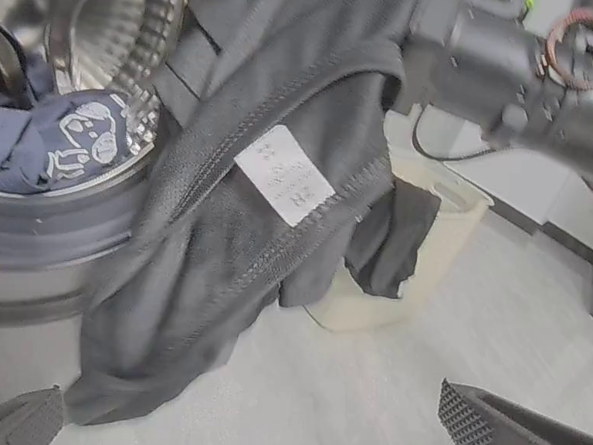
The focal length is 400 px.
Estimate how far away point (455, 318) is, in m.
1.035
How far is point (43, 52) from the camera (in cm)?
48.6
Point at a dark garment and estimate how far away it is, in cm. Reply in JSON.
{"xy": [394, 226], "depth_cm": 64.7}
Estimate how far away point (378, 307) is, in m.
0.845
